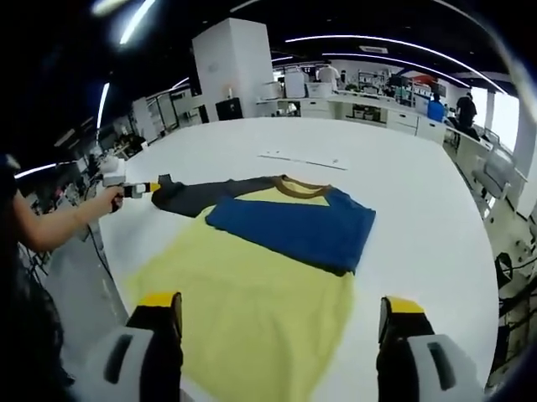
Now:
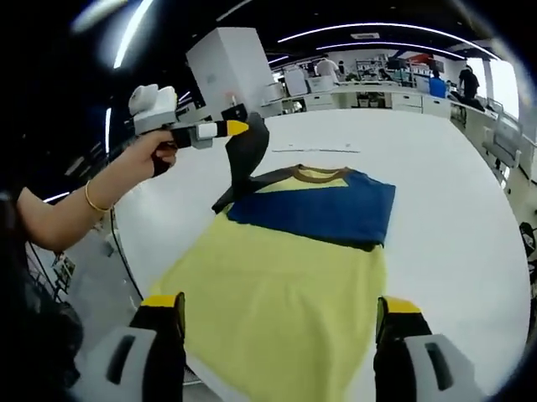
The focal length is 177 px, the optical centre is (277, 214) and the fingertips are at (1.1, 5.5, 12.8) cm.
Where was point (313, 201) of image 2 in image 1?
[292, 217]
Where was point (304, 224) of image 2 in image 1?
[280, 240]
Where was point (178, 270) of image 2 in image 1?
[154, 267]
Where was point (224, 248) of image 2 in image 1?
[200, 253]
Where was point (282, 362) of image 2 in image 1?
[249, 372]
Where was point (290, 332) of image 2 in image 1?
[258, 346]
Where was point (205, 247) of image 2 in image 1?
[181, 248]
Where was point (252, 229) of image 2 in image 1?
[229, 238]
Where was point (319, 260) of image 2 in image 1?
[290, 279]
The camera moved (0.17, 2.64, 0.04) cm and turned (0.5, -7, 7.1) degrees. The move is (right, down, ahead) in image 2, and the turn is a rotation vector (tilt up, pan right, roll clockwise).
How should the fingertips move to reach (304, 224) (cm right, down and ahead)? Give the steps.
Match in image 1: (280, 240)
Lens distortion: small
With the camera's turn undone = (280, 240) rotated by (-0.5, 7, -7.1) degrees = (305, 240)
Disparity in y = 240 − 224 = 16 px
Pixels from centre = 240 − 214 = 26 px
Depth = (focal length × move down − pixels from centre × move ahead) ÷ disparity = (177 × 2.64 − 26 × 0.04) ÷ 16 = (467.28 − 1.04) ÷ 16 = 466.24 ÷ 16 = 29.1 cm
Right of the camera = (x − centre x) × depth ÷ focal length = (304 − 277) × 29.1 ÷ 177 = 4.4 cm
Down from the camera = (y − centre y) × depth ÷ focal length = (224 − 214) × 29.1 ÷ 177 = 1.6 cm
Offset = (right, down, depth) − fingertips = (4.4, 1.6, 29.1) − (1.1, 5.5, 12.8) = (3.3, -3.9, 16.3) cm
Between the fingers? no
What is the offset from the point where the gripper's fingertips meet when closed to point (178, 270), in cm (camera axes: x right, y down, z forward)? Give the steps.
Match in image 1: (154, 267)
Lens distortion: too large to triangulate
Estimated depth ≈ 29.1 cm
Right of the camera ≈ -19.2 cm
Down from the camera ≈ 10.8 cm
Offset = (right, down, depth) − fingertips = (-19.2, 10.8, 29.1) − (1.1, 5.5, 12.8) = (-20.3, 5.3, 16.3) cm
Between the fingers? no
